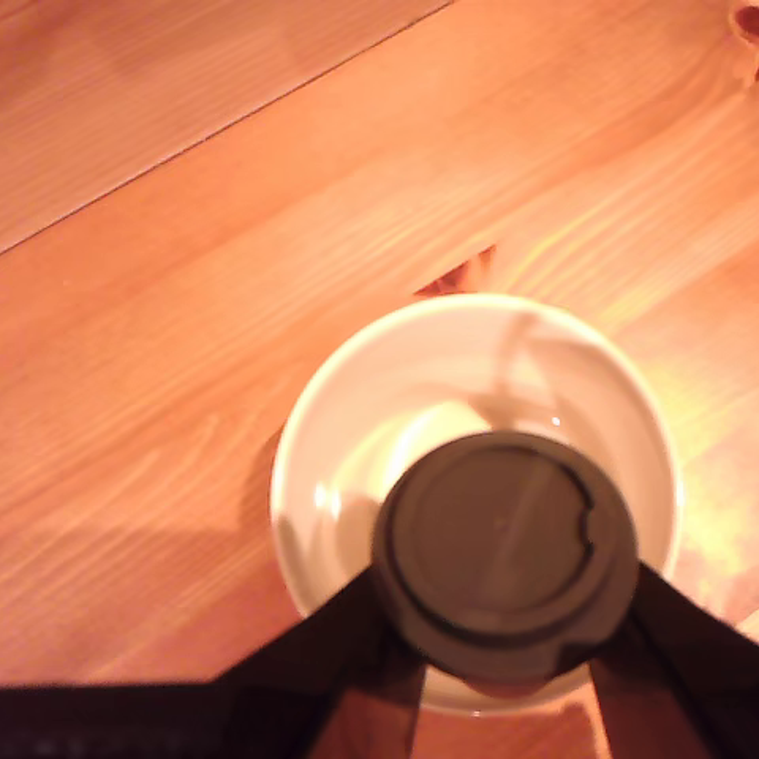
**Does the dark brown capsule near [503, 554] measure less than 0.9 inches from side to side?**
no

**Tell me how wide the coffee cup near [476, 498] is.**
~1.3 inches

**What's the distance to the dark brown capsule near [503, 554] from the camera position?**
~3.5 inches

